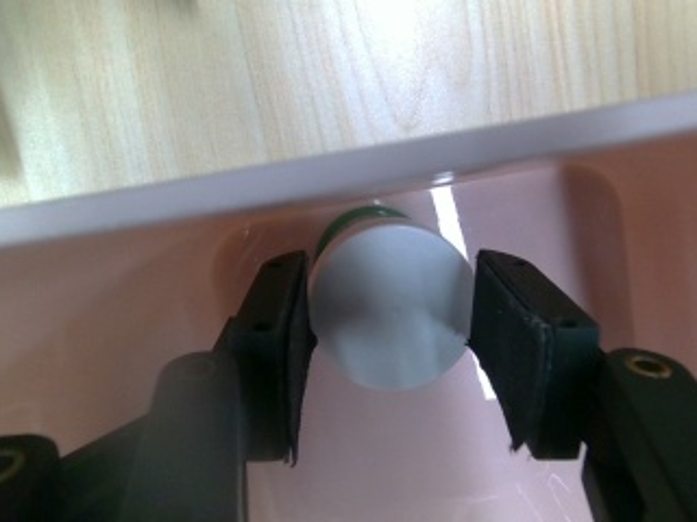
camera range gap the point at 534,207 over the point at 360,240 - 7.4 cm
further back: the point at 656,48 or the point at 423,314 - the point at 656,48
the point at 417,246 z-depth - 9.0 cm
